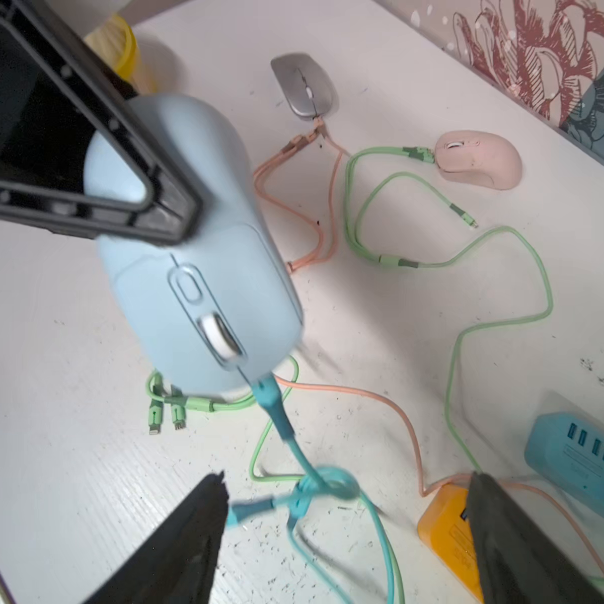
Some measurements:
I'm trying to aim at the light blue wireless mouse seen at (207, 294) — tell me the sideways and up/down shift. Answer in millimetres. No need to be exact. Number only. Count right and up as positive.
(-47, 39)
distance from fingertips to the blue power strip (millimetres)? No need to be exact. Number only.
275
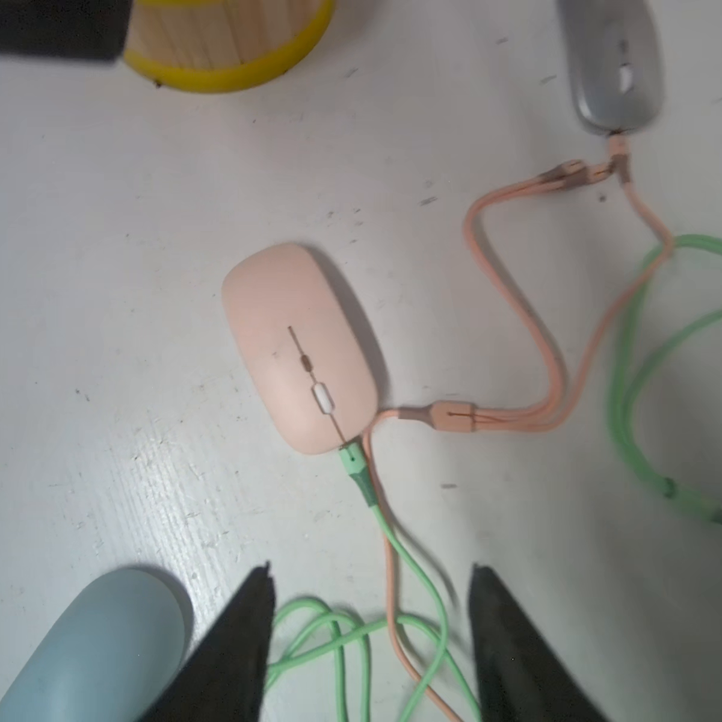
I'm trying to aim at the pale blue wireless mouse — tell me the sideways and up/down shift. Answer in millimetres. No need to be exact. Number only. Use signs: + is right and up.
(-116, -100)
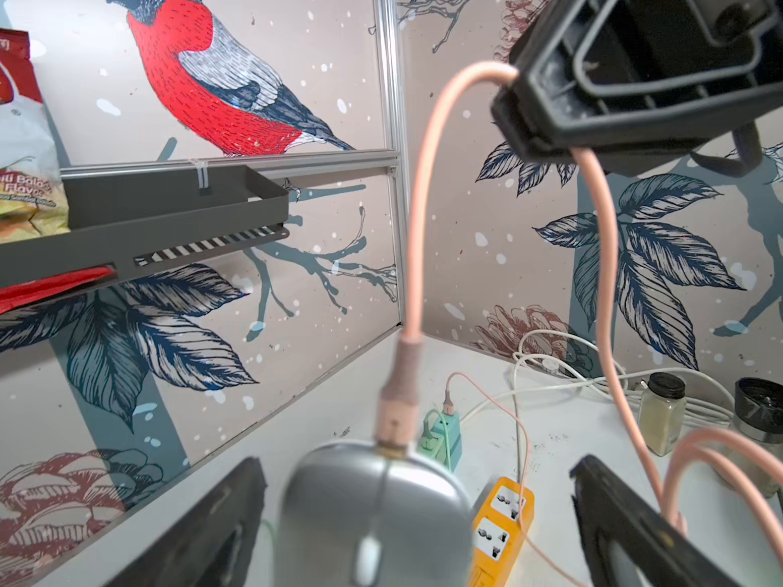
I'm trying to aim at the orange power strip — tell me the sideways and up/down shift. Answer in millimetres. No need to be exact. Number only. Use signs: + is right and up.
(91, -325)
